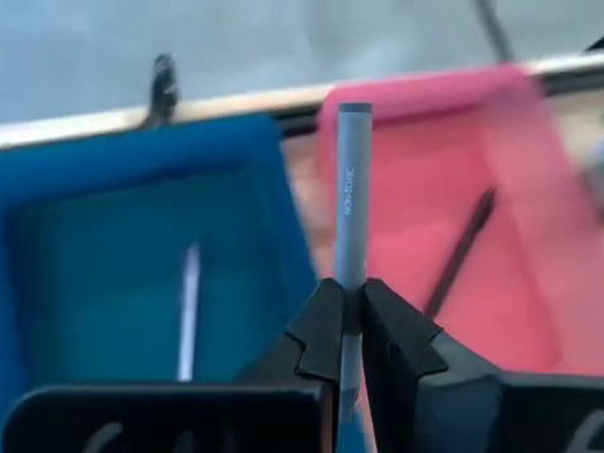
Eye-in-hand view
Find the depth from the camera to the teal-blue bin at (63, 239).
Estimated at 11.3 inches.
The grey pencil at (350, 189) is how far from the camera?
Roughly 3.6 inches from the viewpoint.
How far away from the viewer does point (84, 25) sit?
Roughly 50.1 inches from the viewpoint.
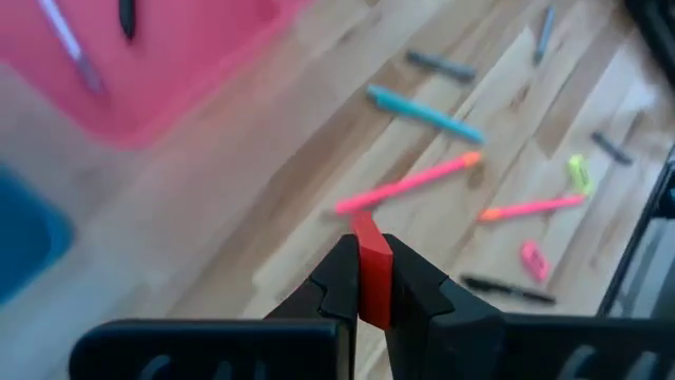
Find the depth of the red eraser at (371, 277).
Estimated at 3.6 inches.
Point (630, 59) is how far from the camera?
Roughly 19.6 inches from the viewpoint.
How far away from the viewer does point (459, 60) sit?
Roughly 14.2 inches from the viewpoint.
